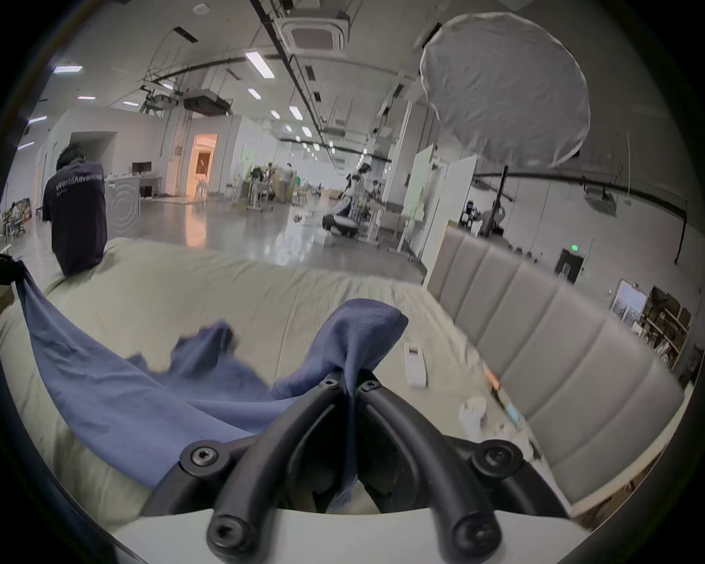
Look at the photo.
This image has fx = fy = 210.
| pixel (373, 146) z-depth | 6.02 m |
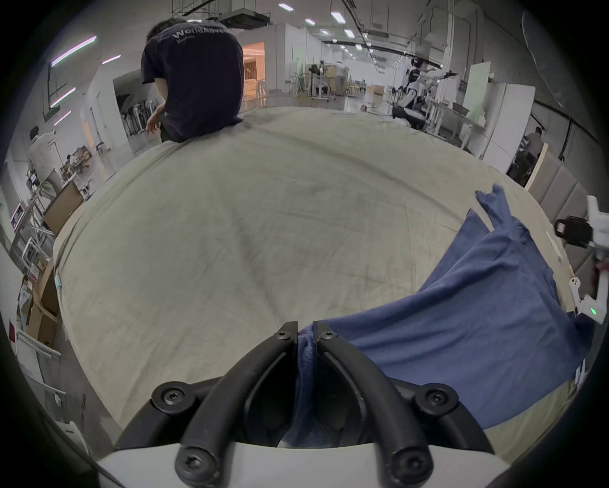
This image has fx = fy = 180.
| pixel (432, 220) z-depth | 0.22 m |
